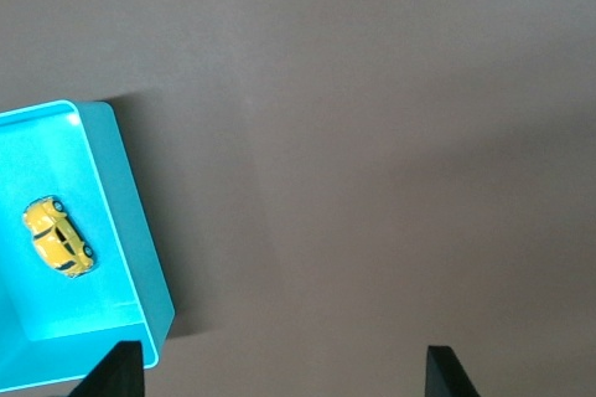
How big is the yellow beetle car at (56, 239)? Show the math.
Real size ≈ 10.8 cm
Endpoints: (34, 203), (79, 274)
Size in pixels = √((79 − 34)² + (274 − 203)²) = 84 px
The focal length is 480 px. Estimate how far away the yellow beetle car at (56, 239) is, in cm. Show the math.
Depth = focal length × real size / size in pixels = 480 × 10.8 / 84 = 61.7 cm
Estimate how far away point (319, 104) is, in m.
0.585
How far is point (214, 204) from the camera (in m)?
0.620
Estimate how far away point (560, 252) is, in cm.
62.2
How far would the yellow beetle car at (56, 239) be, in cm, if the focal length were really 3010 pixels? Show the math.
Depth = focal length × real size / size in pixels = 3010 × 10.8 / 84 = 387.0 cm
